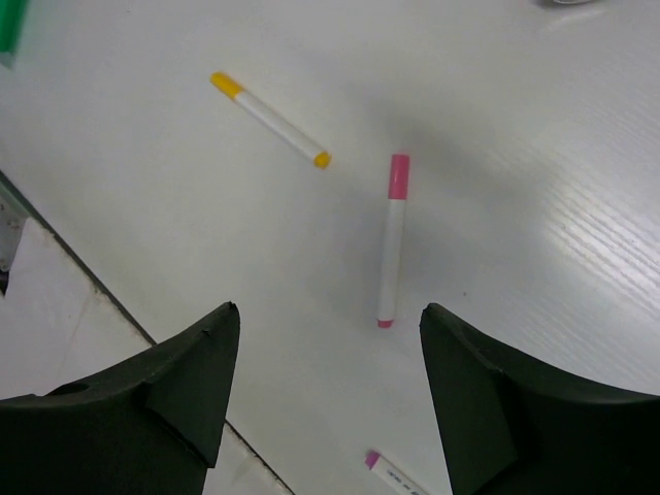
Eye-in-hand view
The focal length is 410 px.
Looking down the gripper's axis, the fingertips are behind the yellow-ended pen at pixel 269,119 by 0.20 m.
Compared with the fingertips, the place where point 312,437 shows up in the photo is lower.
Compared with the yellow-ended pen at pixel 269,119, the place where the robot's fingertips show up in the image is lower.
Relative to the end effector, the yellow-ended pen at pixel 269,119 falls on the left.
